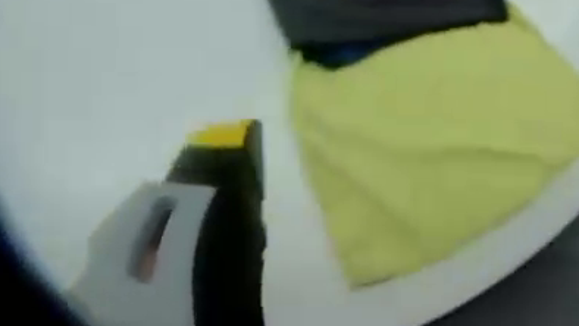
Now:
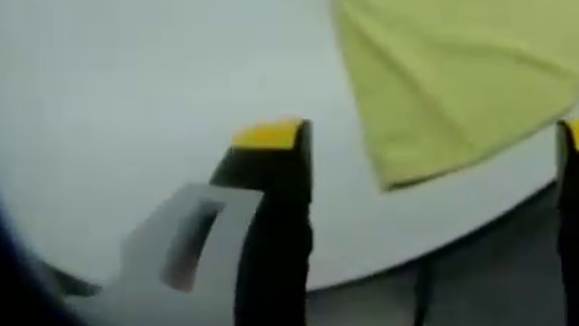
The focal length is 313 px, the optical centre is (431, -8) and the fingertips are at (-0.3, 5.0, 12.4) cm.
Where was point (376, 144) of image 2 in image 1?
[341, 251]
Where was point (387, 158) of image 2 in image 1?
[353, 262]
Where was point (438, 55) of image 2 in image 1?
[397, 164]
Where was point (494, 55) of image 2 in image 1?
[456, 154]
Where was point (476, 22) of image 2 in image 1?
[435, 123]
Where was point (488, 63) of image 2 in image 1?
[449, 165]
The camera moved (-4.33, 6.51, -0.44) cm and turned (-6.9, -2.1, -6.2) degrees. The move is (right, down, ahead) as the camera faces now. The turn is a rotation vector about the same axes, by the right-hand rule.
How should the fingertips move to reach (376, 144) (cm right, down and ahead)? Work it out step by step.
Match in image 1: (341, 251)
Lens distortion: too large to triangulate
Estimated depth ≈ 20.6 cm
Right of the camera ≈ -4.0 cm
Down from the camera ≈ 11.0 cm
From the fingertips = (right, down, depth) - fingertips = (-4.0, 11.0, 20.6) - (-0.3, 5.0, 12.4) = (-3.7, 6.0, 8.2) cm
Would the fingertips close on that exact spot? no
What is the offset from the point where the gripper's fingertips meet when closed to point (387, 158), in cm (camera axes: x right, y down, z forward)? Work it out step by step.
Match in image 1: (353, 262)
Lens distortion: too large to triangulate
Estimated depth ≈ 20.1 cm
Right of the camera ≈ -3.2 cm
Down from the camera ≈ 12.0 cm
From the fingertips = (right, down, depth) - fingertips = (-3.2, 12.0, 20.1) - (-0.3, 5.0, 12.4) = (-2.9, 7.0, 7.7) cm
Would the fingertips close on that exact spot? no
